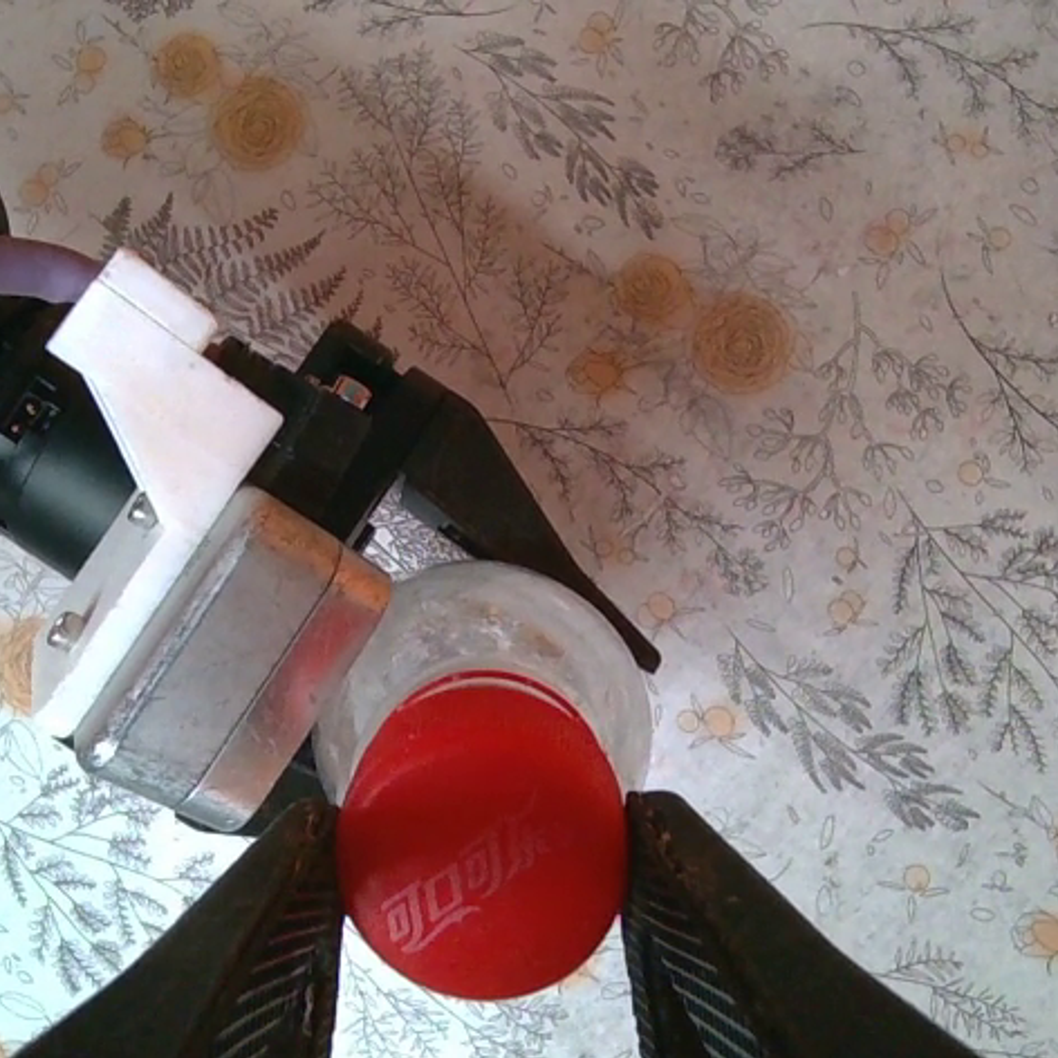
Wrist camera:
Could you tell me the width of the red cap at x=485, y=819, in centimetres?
2.9 centimetres
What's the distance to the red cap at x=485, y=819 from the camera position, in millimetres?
87 millimetres
